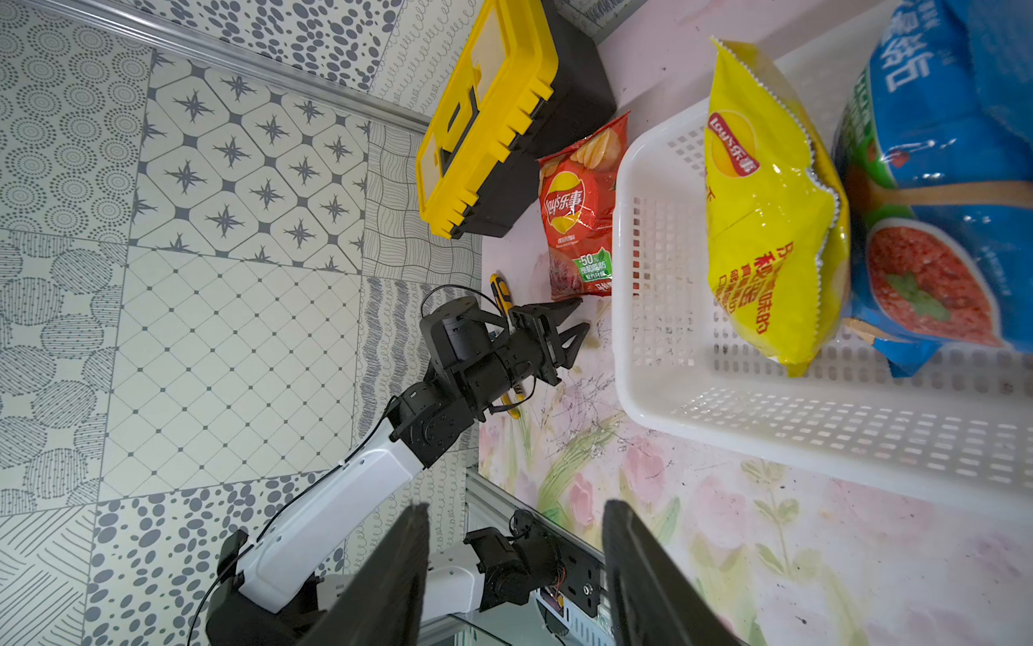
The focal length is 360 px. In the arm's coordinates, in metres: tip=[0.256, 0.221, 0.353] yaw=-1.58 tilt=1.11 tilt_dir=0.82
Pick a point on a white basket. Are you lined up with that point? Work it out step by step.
White basket: pixel (931, 436)
Where the gripper would land, going straight down: (838, 447)
Offset right in the image ≈ 0.034 m
Offset up in the image ≈ 0.006 m
Image right, in the arm's axes = (cos(yaw), sin(yaw)) = (cos(-1.58), sin(-1.58)) = (-0.009, -1.000)
Image up, in the arm's axes = (-sin(yaw), cos(yaw)) = (1.000, -0.009)
Move = offset right × image right + offset up × image up = 0.034 × (-0.009, -1.000) + 0.006 × (1.000, -0.009) = (0.006, -0.034) m
Target = tip + move = (0.256, 0.221) + (0.006, -0.034) = (0.262, 0.187) m
Distance to move = √(0.006² + (-0.034)²) = 0.035 m
Lined up (within 0.02 m)? 0.035 ≥ 0.02, so no
